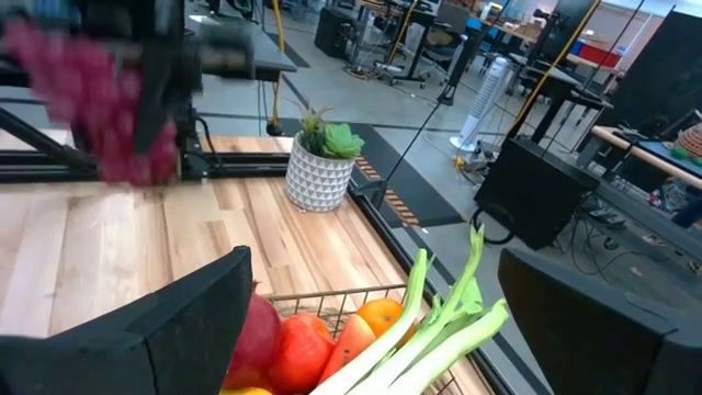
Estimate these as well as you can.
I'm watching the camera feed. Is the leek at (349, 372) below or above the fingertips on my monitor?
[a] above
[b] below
b
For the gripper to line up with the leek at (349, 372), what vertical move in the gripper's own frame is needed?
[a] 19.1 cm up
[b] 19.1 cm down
b
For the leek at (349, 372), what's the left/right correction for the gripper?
1.0 cm left.
